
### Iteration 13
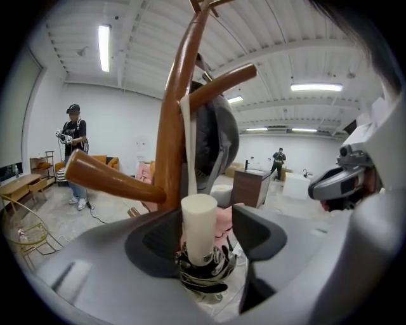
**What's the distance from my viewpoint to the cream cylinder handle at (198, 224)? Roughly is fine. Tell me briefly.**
Somewhere near 8 centimetres.

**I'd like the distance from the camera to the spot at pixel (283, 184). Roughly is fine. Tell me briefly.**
Its depth is about 319 centimetres.


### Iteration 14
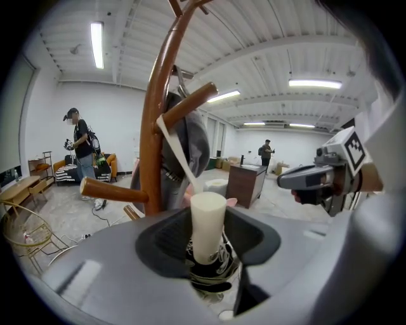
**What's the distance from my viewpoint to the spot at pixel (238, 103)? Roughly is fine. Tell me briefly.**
It's 310 centimetres away.

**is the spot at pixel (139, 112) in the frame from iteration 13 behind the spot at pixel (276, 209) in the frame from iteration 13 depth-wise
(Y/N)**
Y

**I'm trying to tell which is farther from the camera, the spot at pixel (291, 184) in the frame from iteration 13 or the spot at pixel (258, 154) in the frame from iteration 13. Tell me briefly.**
The spot at pixel (258, 154) in the frame from iteration 13, it's more distant.

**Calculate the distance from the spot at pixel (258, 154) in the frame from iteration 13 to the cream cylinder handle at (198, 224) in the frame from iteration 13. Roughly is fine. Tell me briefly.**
Roughly 560 centimetres in a straight line.

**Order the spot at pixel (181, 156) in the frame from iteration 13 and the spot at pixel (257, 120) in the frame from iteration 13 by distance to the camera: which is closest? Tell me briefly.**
The closer one is the spot at pixel (181, 156) in the frame from iteration 13.

